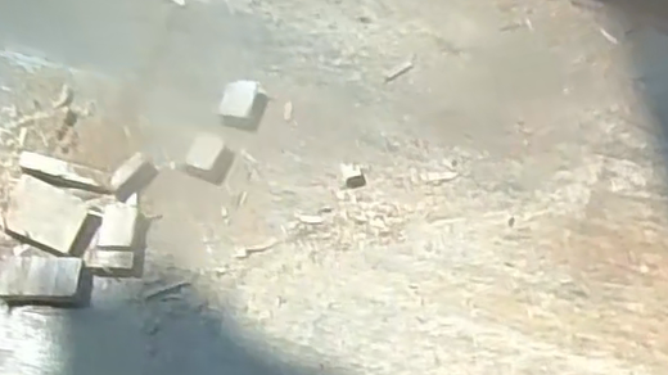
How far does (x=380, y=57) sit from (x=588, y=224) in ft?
0.38

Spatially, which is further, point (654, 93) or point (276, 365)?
point (654, 93)

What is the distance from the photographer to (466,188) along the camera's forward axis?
352 millimetres

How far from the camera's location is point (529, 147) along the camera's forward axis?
0.36 m

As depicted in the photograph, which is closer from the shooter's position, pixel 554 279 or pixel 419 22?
pixel 554 279

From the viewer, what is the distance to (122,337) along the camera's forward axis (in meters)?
0.33

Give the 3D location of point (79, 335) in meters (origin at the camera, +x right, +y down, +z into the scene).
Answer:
(-0.101, 0.059, 0.329)

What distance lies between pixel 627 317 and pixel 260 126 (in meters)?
0.17

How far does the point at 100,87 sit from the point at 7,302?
103 millimetres

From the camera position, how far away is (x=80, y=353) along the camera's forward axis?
32.6 centimetres

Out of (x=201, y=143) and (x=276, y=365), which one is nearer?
(x=276, y=365)

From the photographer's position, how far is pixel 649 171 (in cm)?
35.5

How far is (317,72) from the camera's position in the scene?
37.4 cm

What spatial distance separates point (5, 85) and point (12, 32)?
28 millimetres

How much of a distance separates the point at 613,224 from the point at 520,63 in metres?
0.08

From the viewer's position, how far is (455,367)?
32.4cm

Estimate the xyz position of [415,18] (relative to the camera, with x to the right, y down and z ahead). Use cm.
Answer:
(3.7, -7.8, 38.6)

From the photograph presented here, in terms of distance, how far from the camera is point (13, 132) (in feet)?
1.17

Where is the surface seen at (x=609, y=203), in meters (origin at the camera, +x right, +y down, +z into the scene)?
(0.114, 0.007, 0.349)

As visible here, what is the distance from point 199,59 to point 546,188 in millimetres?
162

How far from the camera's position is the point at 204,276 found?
1.109ft
